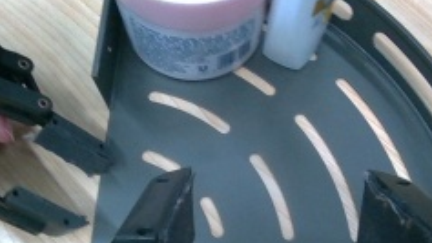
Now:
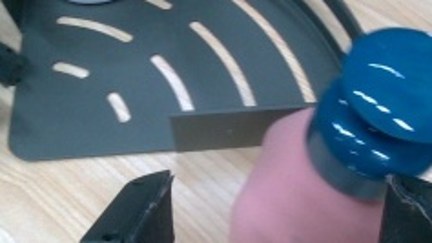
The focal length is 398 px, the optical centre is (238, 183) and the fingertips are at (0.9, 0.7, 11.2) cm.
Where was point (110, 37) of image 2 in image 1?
[206, 124]
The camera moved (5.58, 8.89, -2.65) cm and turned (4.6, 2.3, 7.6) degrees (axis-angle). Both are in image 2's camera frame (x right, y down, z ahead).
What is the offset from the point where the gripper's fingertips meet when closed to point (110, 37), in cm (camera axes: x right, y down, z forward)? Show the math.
In image 1: (206, 124)
Lens distortion: small
With the camera's turn undone = (206, 124) rotated by (-4.6, -2.3, -7.6) degrees = (185, 162)
Disparity in y = 162 - 37 = 125 px
Pixels from centre = 162 - 183 = -21 px
Depth = (focal length * move down - pixels from centre * move ahead) / disparity = (398 * 8.89 - (-21) * (-2.65)) / 125 = (3538.22 - 55.65) / 125 = 3482.57 / 125 = 27.9 cm
Right of the camera = (x - centre x) * depth / focal length = (110 - 238) * 27.9 / 398 = -9.0 cm
Down from the camera = (y - centre y) * depth / focal length = (37 - 183) * 27.9 / 398 = -10.2 cm
From the fingertips = (right, down, depth) - fingertips = (-9.0, -10.2, 27.9) - (0.9, 0.7, 11.2) = (-9.9, -10.9, 16.7) cm
Between the fingers? no
